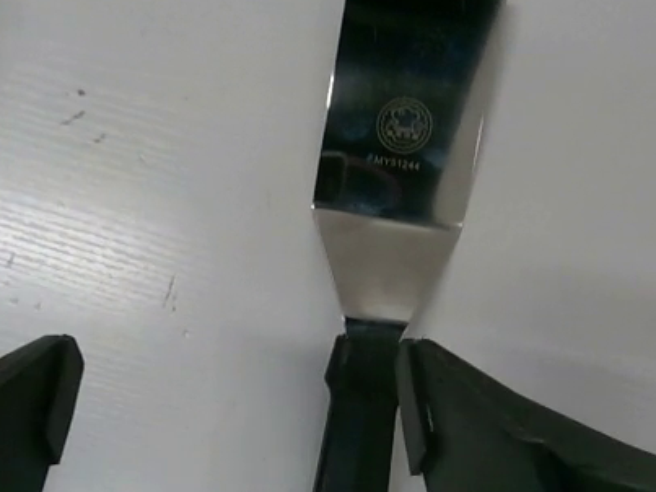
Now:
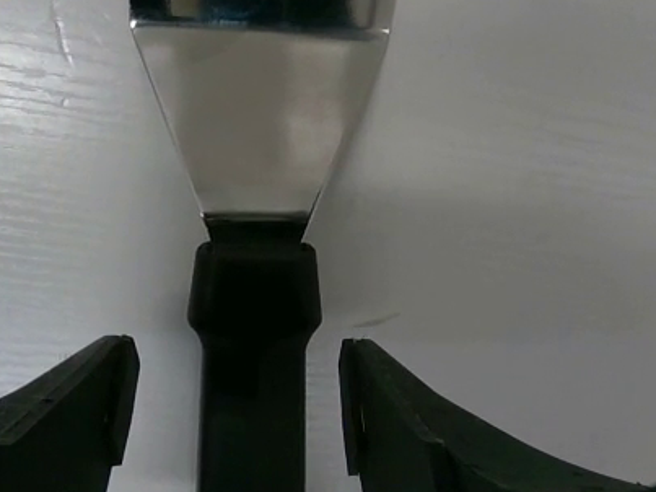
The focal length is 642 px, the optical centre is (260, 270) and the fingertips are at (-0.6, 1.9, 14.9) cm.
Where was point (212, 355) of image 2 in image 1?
[337, 404]
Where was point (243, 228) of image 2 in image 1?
[367, 325]
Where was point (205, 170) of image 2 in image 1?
[347, 290]
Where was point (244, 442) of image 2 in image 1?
[349, 471]
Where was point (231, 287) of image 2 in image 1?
[357, 359]
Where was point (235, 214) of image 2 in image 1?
[363, 318]
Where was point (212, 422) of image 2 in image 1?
[328, 454]
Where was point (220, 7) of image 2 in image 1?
[364, 203]
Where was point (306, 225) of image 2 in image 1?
[405, 328]
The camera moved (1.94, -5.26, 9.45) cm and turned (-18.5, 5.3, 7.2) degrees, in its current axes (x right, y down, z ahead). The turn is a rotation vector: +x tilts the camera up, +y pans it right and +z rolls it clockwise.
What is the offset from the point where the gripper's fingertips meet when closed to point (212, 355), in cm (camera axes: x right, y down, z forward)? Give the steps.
Match in image 1: (337, 404)
Lens distortion: small
Corrected for the turn = (337, 404) rotated by (18.5, -5.3, -7.2) degrees = (279, 188)
Parallax in y = 188 - 355 = -167 px
Pixels from centre = 188 - 270 = -82 px
Depth = (focal length × move down - pixels from centre × move ahead) / parallax = (642 × (-5.26) - (-82) × 9.45) / (-167) = (-3376.92 - (-774.9)) / (-167) = -2602.02 / (-167) = 15.6 cm
Right of the camera = (x - centre x) × depth / focal length = (212 - 260) × 15.6 / 642 = -1.2 cm
Down from the camera = (y - centre y) × depth / focal length = (355 - 270) × 15.6 / 642 = 2.1 cm
Offset = (right, down, depth) - fingertips = (-1.2, 2.1, 15.6) - (-0.6, 1.9, 14.9) = (-0.6, 0.2, 0.7) cm
Between the fingers? yes
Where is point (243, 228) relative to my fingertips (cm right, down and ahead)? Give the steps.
Match in image 1: (367, 325)
Lens distortion: small
Corrected for the turn = (367, 325) rotated by (18.5, -5.3, -7.2) degrees = (301, 105)
Parallax in y = 105 - 228 = -123 px
Pixels from centre = 105 - 270 = -165 px
Depth = (focal length × move down - pixels from centre × move ahead) / parallax = (642 × (-5.26) - (-165) × 9.45) / (-123) = (-3376.92 - (-1559.25)) / (-123) = -1817.67 / (-123) = 14.8 cm
Right of the camera = (x - centre x) × depth / focal length = (243 - 260) × 14.8 / 642 = -0.4 cm
Down from the camera = (y - centre y) × depth / focal length = (228 - 270) × 14.8 / 642 = -1.0 cm
Offset = (right, down, depth) - fingertips = (-0.4, -1.0, 14.8) - (-0.6, 1.9, 14.9) = (0.2, -2.9, -0.1) cm
Between the fingers? no
